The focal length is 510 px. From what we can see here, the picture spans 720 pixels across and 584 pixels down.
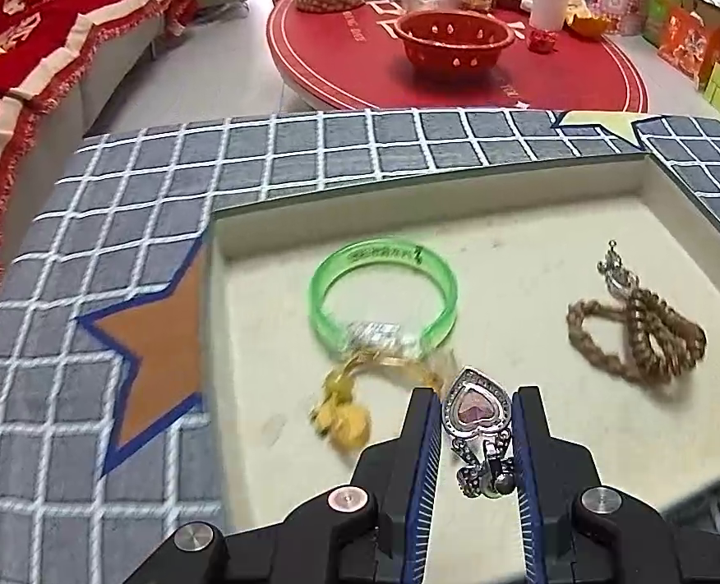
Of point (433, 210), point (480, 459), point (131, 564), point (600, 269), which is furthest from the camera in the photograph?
point (433, 210)

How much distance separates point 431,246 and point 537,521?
0.226 m

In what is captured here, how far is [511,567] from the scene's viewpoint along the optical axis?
0.555 ft

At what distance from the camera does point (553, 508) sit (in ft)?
0.233

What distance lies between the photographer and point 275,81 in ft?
5.430

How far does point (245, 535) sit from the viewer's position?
77mm

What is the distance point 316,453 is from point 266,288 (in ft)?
0.328

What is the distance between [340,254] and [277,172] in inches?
4.63

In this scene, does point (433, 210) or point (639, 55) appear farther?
point (639, 55)

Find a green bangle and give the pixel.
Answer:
[382, 291]

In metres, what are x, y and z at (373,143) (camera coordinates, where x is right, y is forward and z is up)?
(0.008, 0.373, 0.112)

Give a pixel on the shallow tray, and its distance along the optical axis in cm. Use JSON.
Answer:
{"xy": [691, 238], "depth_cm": 27.2}

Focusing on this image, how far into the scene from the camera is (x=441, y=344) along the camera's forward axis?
9.48 inches

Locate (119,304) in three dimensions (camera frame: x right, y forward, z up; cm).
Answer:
(-14.2, 27.4, -0.8)

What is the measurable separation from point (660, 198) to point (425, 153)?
0.172 m

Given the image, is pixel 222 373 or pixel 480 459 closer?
pixel 480 459

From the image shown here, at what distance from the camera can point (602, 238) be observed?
11.31 inches

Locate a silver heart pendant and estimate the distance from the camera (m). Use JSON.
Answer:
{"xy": [477, 424], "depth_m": 0.121}

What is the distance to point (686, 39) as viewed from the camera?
1689mm

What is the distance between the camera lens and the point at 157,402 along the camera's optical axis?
23.2 cm
